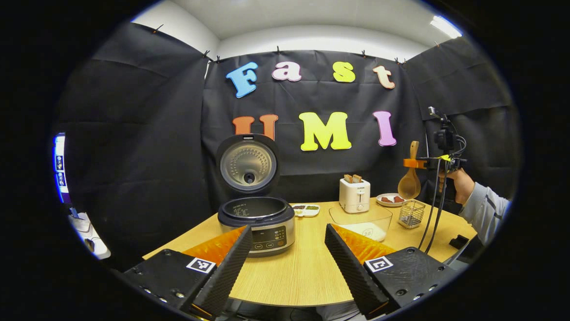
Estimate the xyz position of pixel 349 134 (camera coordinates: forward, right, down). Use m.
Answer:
(0.979, 0.437, -0.198)

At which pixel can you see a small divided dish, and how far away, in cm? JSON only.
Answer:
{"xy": [306, 209], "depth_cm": 77.1}

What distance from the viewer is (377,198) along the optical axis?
30.61 inches

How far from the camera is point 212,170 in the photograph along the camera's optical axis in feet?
3.430

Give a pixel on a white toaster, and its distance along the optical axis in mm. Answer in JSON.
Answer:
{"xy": [354, 195], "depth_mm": 647}

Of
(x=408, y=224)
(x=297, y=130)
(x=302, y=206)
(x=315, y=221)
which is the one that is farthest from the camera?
(x=297, y=130)

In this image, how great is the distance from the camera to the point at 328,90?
3.189 feet

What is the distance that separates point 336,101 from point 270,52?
745 mm

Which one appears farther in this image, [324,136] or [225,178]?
[324,136]

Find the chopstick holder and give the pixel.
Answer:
(411, 213)

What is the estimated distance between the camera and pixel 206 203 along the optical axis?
1011 mm

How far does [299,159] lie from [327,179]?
0.782 feet

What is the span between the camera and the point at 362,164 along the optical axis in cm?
97.4

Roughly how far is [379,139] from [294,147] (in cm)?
61.2

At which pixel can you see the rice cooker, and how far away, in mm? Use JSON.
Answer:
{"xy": [256, 221], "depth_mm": 361}

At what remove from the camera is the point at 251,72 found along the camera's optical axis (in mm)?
1019

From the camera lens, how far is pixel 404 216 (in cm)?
46.4

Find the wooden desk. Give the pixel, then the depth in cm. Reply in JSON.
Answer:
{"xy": [298, 270], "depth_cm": 29.8}

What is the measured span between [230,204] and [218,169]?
0.146 metres

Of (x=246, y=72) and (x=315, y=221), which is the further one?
(x=246, y=72)

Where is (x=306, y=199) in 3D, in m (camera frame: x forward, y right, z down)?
(1.005, 0.143, 0.295)

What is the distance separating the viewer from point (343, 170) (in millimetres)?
986

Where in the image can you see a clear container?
(362, 221)
